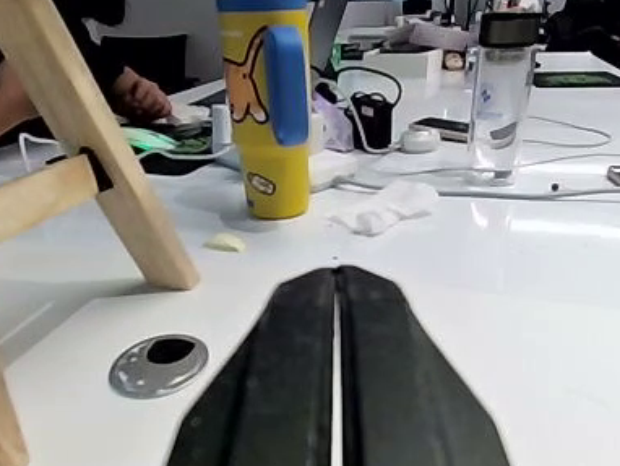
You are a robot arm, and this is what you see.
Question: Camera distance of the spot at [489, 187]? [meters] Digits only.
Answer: 0.572

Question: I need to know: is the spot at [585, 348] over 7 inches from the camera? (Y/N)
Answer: Y

